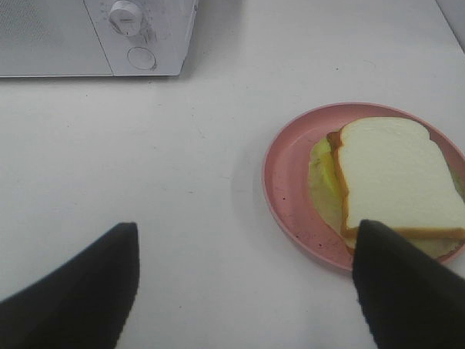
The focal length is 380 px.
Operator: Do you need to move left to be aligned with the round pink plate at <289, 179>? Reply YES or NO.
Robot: NO
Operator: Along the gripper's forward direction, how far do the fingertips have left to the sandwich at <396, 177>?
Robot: About 22 centimetres.
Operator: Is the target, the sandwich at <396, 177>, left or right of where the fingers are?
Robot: Confirmed: right.
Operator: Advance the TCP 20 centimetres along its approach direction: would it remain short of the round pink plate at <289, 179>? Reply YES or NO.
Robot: YES
